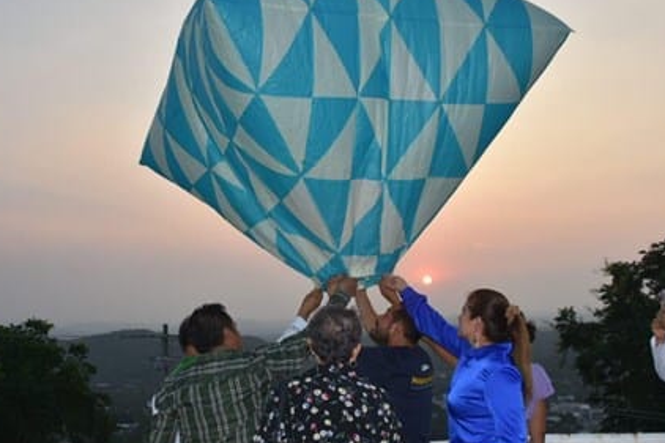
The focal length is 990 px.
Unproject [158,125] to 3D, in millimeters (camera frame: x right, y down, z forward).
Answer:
(-752, -415, 4270)

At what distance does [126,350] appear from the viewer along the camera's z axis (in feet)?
78.2

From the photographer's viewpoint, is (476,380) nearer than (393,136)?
Yes

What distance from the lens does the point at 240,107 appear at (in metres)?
3.71

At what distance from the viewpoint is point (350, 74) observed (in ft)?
12.3

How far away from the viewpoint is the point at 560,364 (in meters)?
17.8

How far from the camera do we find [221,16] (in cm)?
367

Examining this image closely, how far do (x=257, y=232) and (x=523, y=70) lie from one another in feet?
4.30

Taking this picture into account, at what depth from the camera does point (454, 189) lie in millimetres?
4164

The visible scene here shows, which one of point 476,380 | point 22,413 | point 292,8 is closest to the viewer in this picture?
point 476,380

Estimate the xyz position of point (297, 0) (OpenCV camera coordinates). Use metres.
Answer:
(-0.13, -0.83, 3.76)

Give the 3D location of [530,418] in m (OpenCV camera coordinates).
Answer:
(0.67, 0.67, 3.33)

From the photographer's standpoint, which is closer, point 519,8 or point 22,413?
point 519,8

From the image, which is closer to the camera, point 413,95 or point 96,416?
point 413,95

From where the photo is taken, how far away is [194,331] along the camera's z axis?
2.91 m

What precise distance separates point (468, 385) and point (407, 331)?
14.3 inches

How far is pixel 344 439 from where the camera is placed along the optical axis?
2.36 meters

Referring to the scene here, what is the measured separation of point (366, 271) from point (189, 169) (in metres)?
0.91

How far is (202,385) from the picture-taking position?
2.82m

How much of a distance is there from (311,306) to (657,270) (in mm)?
14955

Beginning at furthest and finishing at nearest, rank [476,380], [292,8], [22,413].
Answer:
1. [22,413]
2. [292,8]
3. [476,380]

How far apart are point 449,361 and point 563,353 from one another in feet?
48.6

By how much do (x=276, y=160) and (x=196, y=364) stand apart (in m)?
1.12
